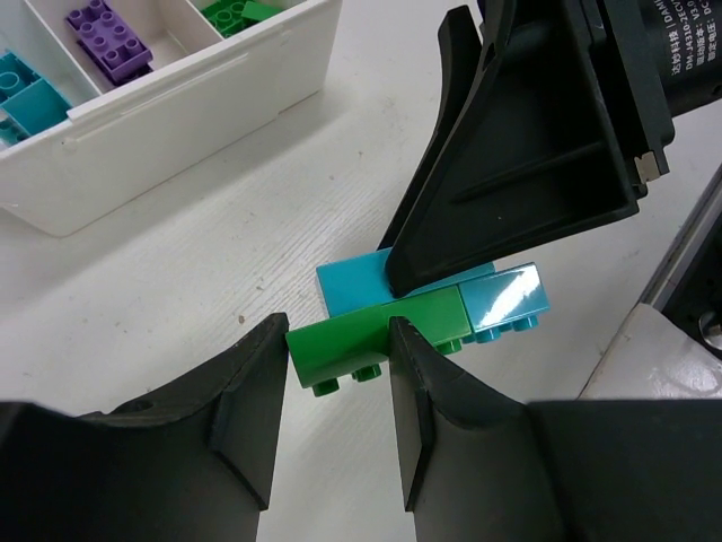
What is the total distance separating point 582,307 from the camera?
1.090ft

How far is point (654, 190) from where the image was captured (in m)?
0.386

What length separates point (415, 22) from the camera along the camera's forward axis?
421 mm

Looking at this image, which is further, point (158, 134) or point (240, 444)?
point (158, 134)

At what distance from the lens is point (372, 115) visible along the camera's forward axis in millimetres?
372

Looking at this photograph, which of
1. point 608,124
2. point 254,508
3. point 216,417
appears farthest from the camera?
point 608,124

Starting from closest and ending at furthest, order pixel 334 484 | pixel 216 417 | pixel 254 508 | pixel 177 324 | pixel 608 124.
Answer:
pixel 216 417 → pixel 254 508 → pixel 608 124 → pixel 334 484 → pixel 177 324

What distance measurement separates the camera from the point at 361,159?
354 mm

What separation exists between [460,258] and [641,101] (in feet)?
0.245

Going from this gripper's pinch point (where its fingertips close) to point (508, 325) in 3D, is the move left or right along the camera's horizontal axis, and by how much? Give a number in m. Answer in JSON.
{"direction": "right", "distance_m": 0.060}

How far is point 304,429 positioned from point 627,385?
228 mm

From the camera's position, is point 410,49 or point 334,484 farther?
point 410,49

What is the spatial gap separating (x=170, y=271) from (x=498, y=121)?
9.36 inches

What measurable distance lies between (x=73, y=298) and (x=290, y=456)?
0.174m

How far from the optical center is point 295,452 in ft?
0.883

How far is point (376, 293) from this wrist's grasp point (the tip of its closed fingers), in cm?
1.8

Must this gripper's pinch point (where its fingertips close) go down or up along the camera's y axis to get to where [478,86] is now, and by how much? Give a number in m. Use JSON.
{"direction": "up", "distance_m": 0.078}

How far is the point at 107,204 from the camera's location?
0.299 metres

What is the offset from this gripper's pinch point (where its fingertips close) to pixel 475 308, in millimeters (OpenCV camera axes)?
(47, -5, 12)

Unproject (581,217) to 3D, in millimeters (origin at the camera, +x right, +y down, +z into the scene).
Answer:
(72, -20, 145)

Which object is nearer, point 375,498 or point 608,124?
point 608,124

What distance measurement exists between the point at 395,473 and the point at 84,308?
225mm

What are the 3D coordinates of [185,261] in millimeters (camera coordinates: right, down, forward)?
(-123, -11, 304)

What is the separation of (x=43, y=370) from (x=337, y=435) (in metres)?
0.185

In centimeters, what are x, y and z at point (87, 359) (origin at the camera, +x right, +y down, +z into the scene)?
(-17.2, 5.1, 27.3)

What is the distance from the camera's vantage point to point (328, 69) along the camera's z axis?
0.384 meters

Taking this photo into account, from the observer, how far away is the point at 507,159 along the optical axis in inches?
5.90
